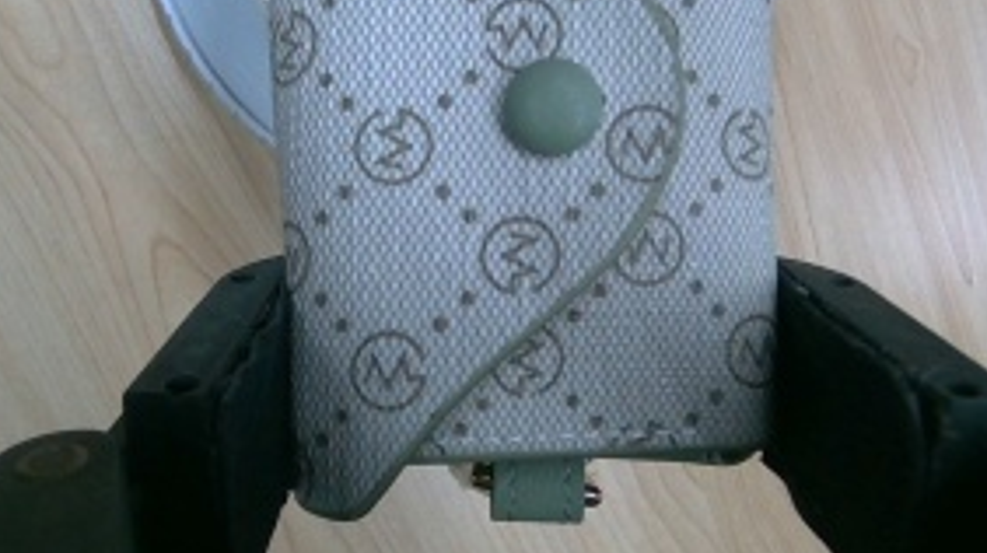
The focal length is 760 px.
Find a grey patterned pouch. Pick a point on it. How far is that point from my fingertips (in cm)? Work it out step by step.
Where the fingertips would meet: pixel (524, 302), depth ≈ 11.2 cm
Grey patterned pouch: pixel (519, 138), depth ≈ 8.0 cm
Forward = object depth - fingertip depth = 8.0 - 11.2 = -3.2 cm
Right of the fingertips ≈ -0.3 cm
Down from the fingertips ≈ -1.9 cm
Straight-line distance = sqrt(forward^2 + right^2 + down^2) = sqrt((-3.2)^2 + (-0.3)^2 + (-1.9)^2) = 3.7 cm
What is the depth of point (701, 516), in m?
0.29
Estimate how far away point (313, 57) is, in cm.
8.0
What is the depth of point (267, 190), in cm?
22.6
